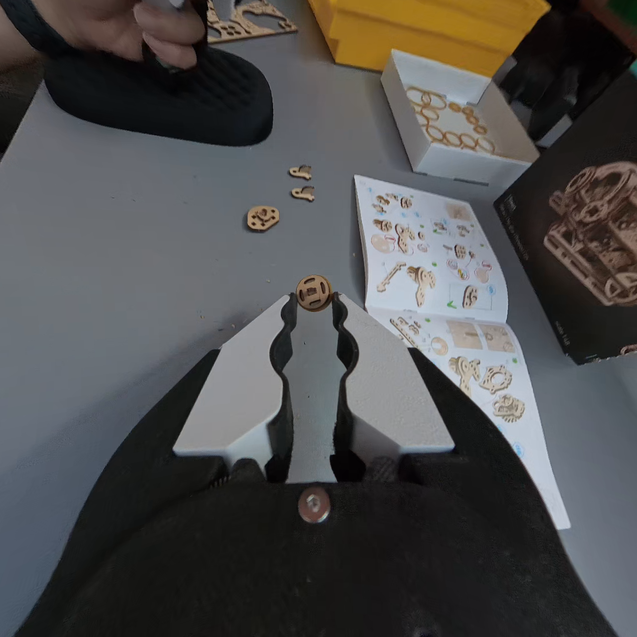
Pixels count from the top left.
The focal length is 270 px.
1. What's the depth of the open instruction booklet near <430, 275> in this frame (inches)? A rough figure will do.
9 in
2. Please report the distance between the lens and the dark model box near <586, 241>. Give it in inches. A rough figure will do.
9 in
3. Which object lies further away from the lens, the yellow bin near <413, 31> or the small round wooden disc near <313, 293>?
The yellow bin
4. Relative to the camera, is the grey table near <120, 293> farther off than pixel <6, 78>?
No
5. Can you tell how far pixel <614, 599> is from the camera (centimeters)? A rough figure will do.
17 cm
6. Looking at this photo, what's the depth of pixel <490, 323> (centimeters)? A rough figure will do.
24 cm
